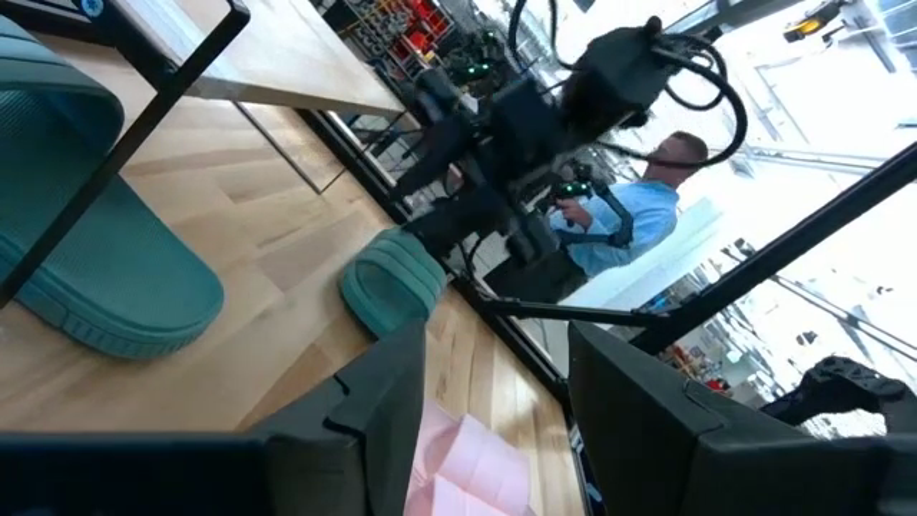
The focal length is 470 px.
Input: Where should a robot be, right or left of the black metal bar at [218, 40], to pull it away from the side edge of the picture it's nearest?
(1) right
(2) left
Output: (1) right
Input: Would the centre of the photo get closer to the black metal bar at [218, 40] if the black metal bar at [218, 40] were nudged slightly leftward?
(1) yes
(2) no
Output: (2) no
